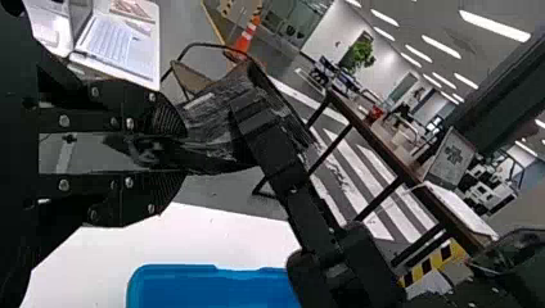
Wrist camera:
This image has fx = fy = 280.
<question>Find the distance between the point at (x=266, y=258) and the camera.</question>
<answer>Around 22.9 inches.</answer>
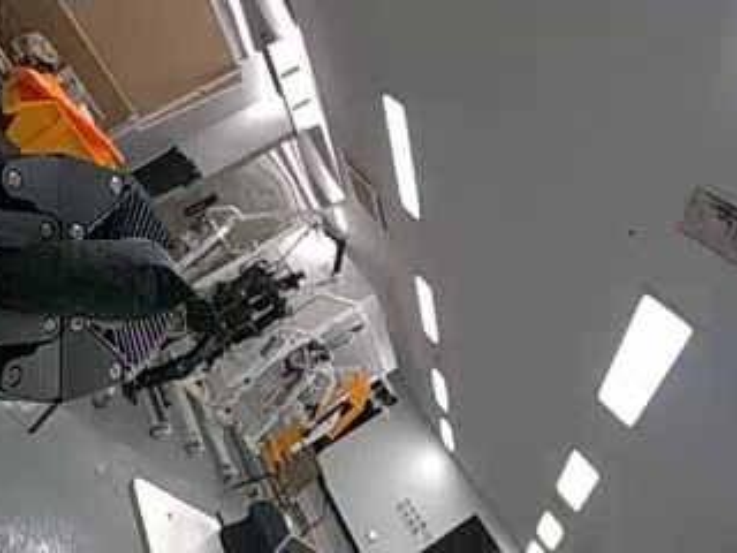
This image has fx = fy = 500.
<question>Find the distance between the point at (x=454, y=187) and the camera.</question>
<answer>Around 153.3 inches.</answer>
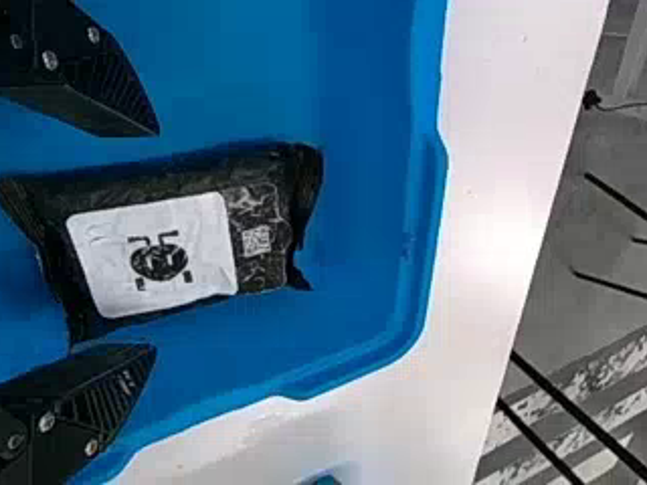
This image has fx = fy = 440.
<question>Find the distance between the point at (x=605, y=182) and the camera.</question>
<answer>Around 70.3 inches.</answer>
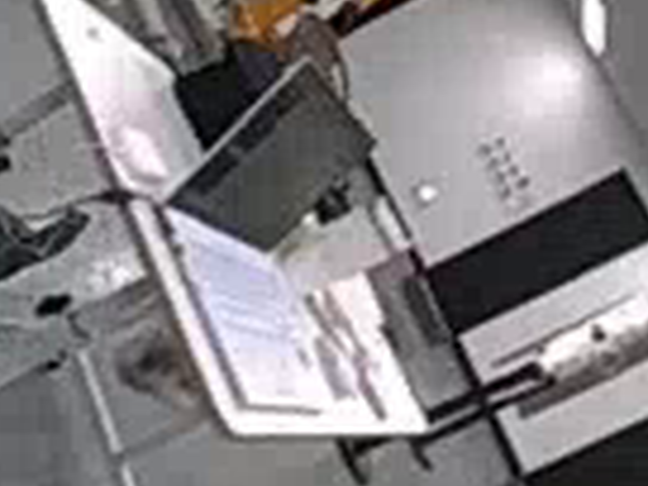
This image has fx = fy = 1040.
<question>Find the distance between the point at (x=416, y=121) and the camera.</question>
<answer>Around 352.5 inches.</answer>
